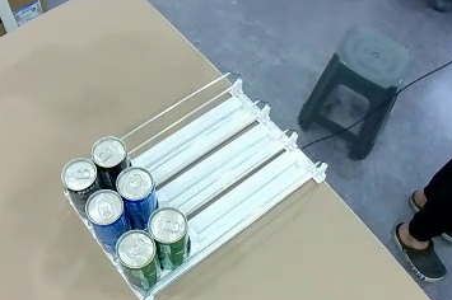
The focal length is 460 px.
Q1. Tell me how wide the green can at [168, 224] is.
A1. Around 0.043m, I'd say.

